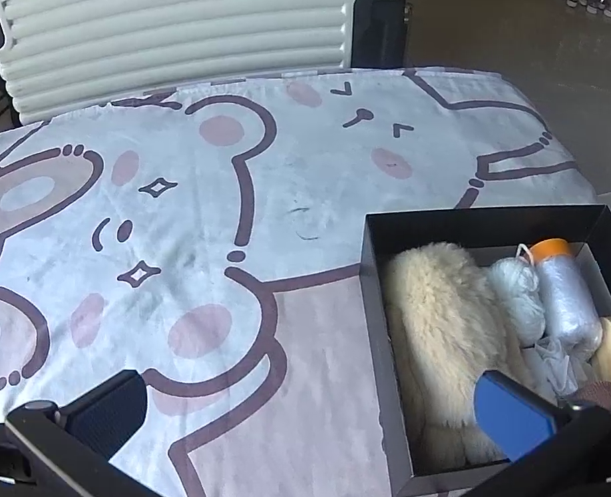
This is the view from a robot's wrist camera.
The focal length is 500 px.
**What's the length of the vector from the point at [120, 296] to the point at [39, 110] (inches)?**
~13in

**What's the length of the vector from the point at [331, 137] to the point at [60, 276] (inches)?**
~11in

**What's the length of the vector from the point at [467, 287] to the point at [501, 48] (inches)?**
~37in

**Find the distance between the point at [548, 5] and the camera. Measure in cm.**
~118cm

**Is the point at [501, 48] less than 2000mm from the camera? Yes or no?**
yes

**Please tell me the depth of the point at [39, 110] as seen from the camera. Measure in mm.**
~533mm

